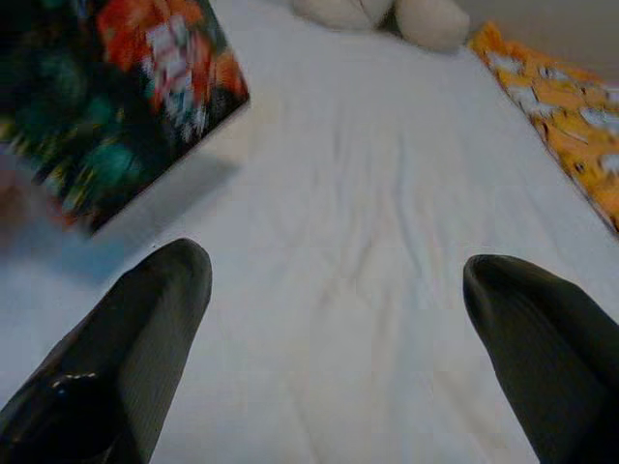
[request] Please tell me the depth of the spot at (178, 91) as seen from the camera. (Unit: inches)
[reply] about 11.4in
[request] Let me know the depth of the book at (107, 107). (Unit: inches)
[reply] about 9.9in
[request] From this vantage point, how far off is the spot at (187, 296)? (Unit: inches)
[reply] about 3.4in
